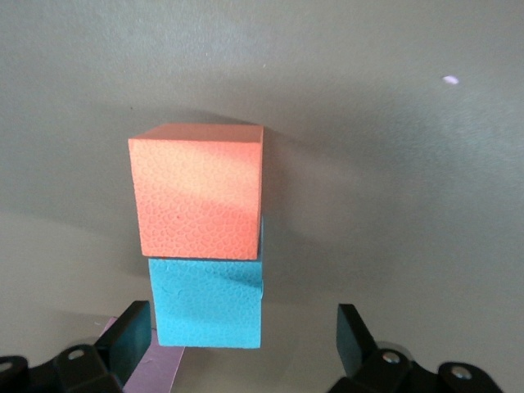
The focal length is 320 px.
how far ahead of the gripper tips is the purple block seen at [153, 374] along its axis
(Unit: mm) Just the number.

53

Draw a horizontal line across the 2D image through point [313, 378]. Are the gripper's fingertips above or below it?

above

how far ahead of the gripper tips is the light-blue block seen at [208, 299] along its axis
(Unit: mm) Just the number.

7

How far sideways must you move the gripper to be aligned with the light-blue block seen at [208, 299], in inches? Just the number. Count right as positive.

-0.8

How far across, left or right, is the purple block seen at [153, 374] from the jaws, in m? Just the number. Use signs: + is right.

-0.069

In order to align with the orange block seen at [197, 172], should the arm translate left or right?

left

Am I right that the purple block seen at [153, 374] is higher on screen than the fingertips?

no

